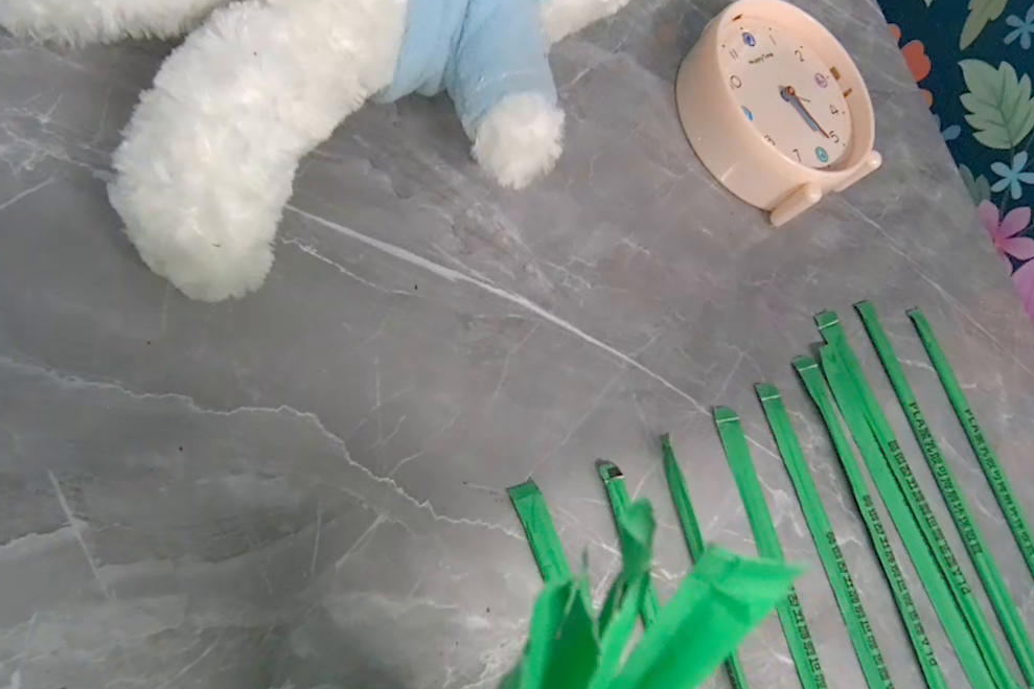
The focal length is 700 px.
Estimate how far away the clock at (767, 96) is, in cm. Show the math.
Physical size: about 12.4 cm
Edge pixels: (720, 14), (825, 195)
Size in pixels = sqrt((825 - 720)^2 + (195 - 14)^2) = 209 px
Depth = focal length * physical size / size in pixels = 700 * 12.4 / 209 = 41.5 cm
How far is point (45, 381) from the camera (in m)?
0.27
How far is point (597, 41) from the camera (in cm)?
43.3
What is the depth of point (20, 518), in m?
0.25
